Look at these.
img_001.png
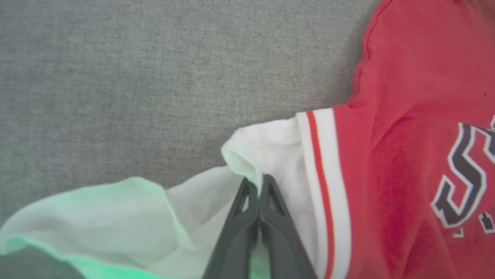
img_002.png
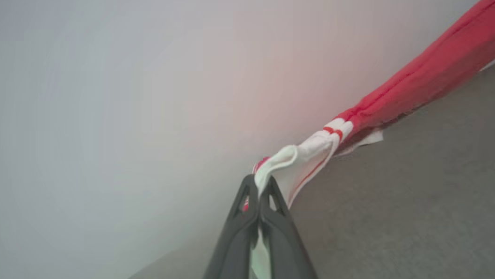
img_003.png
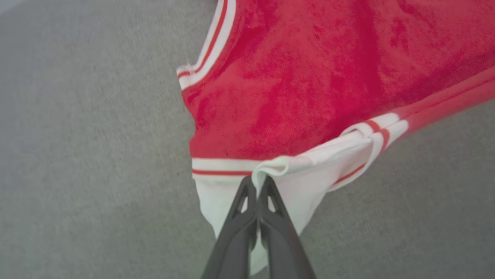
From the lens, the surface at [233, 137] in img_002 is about 37 cm away.
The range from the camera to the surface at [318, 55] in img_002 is 33 cm.
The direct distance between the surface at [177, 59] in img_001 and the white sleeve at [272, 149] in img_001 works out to 7 cm.
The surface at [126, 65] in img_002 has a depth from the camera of 28 cm.
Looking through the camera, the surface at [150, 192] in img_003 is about 19 cm away.
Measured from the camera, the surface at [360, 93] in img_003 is 18 cm away.
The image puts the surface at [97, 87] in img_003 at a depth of 23 cm.
